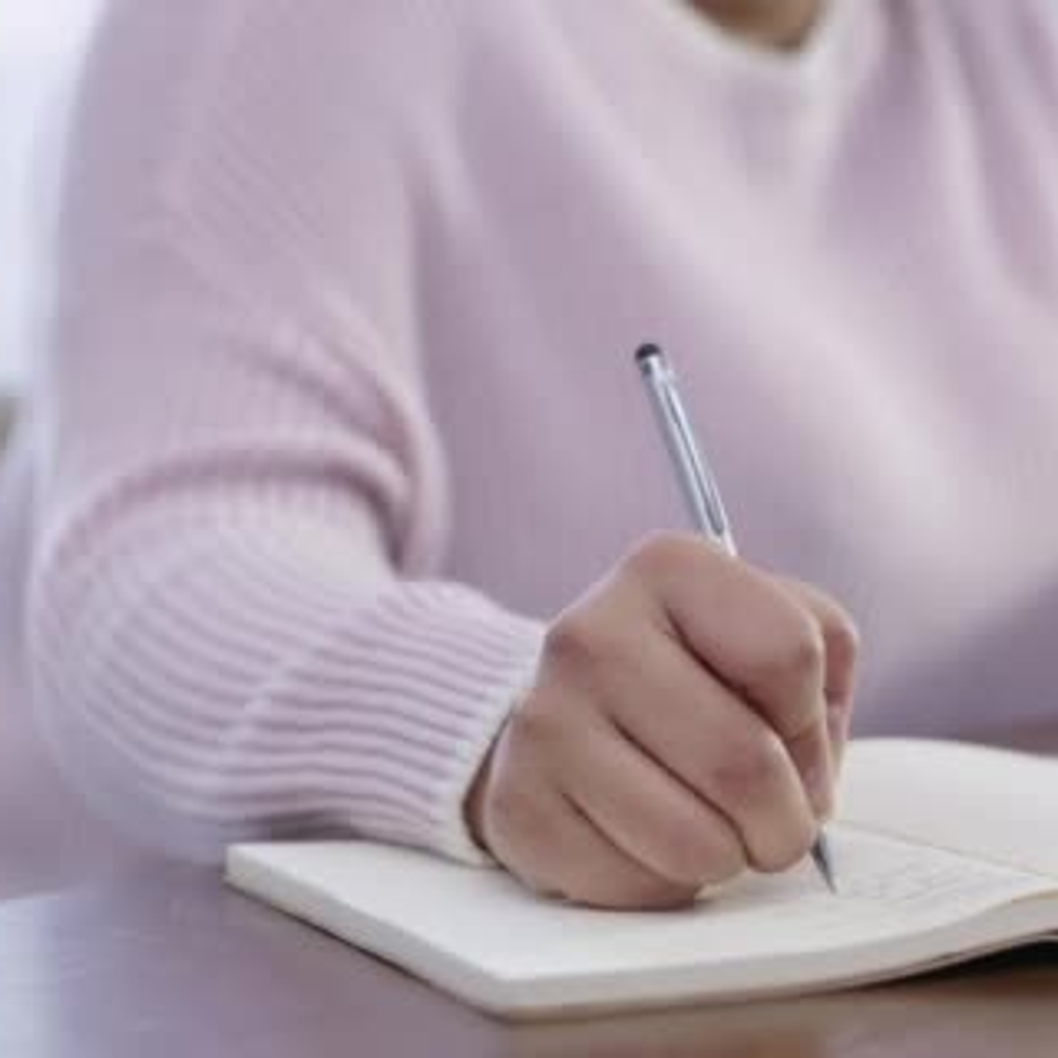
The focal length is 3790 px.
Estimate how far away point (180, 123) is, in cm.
99.5
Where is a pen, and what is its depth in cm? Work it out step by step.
Location: (699, 490)
Opposite edges: (646, 345), (838, 887)
Span in pixels = √((838 - 646)² + (887 - 345)²) = 575 px
Real span ≈ 12.2 cm
Distance from the camera = focal length × real span / span in pixels = 3790 × 12.2 / 575 = 80.4 cm
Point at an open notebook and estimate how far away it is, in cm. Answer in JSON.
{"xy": [900, 891], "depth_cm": 74.5}
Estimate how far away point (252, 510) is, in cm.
93.5
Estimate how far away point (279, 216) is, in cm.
100.0
